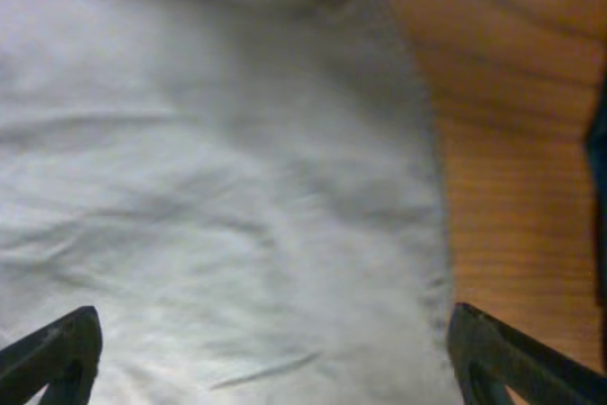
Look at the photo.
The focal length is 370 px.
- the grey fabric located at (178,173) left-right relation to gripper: Left.
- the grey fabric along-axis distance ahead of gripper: 9.9 centimetres.
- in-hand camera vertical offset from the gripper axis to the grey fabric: Up 0.8 centimetres.
